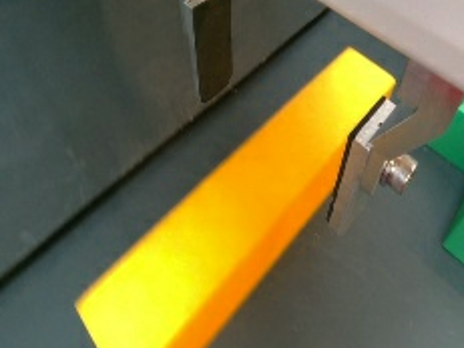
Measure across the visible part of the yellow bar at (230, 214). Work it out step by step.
Physical span ≈ 5.4 cm
Endpoints: (197, 187), (279, 254)
Apparent span = √((279 - 197)² + (254 - 187)²) = 106 px
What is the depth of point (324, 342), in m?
0.160
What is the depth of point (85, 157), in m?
0.181
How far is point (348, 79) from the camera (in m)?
0.198
